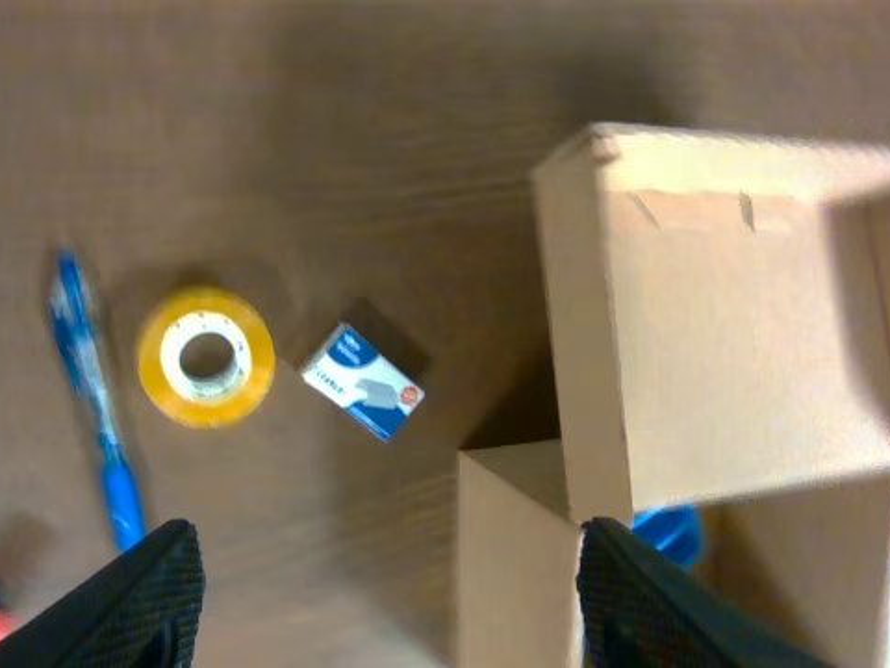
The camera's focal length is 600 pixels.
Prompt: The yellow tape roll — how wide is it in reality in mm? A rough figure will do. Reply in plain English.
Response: 56 millimetres wide.

